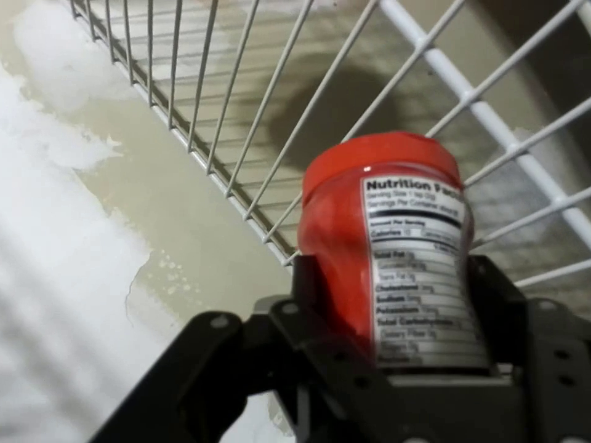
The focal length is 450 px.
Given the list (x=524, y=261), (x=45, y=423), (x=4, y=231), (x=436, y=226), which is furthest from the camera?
(x=524, y=261)

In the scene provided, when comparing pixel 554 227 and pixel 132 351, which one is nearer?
pixel 132 351

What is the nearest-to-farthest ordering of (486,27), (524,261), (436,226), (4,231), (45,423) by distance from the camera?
1. (436,226)
2. (45,423)
3. (4,231)
4. (524,261)
5. (486,27)

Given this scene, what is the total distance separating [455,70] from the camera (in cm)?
16.2

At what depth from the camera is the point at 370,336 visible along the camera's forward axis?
4.98 inches

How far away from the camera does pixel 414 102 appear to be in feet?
1.739

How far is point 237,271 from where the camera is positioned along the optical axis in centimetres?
39.1

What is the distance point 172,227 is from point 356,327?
28.6 cm

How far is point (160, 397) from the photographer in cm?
8.9

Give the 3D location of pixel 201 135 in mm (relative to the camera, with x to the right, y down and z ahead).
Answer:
(-89, -81, 431)

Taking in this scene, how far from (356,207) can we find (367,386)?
6.9 centimetres

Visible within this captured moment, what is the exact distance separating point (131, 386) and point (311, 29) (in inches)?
16.30

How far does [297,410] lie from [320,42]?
48.1 cm

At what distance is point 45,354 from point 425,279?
0.304m

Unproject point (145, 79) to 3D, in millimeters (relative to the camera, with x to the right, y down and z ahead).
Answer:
(-137, -130, 421)

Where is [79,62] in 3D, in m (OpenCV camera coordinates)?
(-0.194, -0.144, 0.415)

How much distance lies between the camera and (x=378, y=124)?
1.660 feet

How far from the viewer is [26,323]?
33.3 cm

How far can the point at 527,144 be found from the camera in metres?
0.153

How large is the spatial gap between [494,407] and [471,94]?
4.33 inches

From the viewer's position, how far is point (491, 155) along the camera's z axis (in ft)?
1.756

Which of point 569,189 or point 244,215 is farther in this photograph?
point 569,189

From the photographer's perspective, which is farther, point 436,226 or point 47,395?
point 47,395
